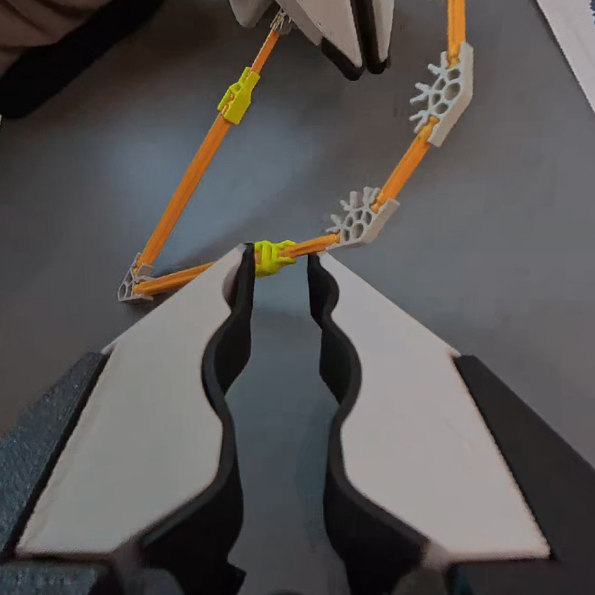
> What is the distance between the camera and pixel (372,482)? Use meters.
Looks like 0.072 m.
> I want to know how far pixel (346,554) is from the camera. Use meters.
0.076 m, roughly.
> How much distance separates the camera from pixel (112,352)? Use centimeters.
Depth: 9.5 cm.
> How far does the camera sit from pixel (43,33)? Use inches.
It's 12.4 in away.
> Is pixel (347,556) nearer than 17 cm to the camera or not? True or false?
true
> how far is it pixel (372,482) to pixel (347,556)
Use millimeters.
14 mm or so.
